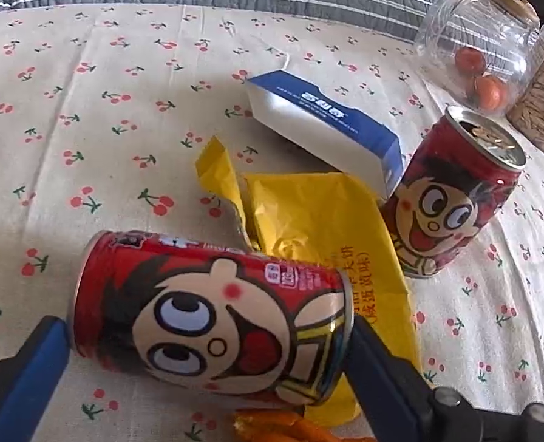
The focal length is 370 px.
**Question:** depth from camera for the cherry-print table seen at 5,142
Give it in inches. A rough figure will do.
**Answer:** 7 in

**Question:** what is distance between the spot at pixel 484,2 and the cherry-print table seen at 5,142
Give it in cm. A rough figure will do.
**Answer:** 41 cm

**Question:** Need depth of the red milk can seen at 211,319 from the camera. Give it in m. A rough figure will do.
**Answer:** 0.10 m

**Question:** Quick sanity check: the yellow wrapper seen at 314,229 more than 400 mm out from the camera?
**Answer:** no

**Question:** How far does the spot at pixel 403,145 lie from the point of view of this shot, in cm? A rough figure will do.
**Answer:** 27 cm

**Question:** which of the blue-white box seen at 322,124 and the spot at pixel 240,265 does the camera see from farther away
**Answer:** the blue-white box seen at 322,124

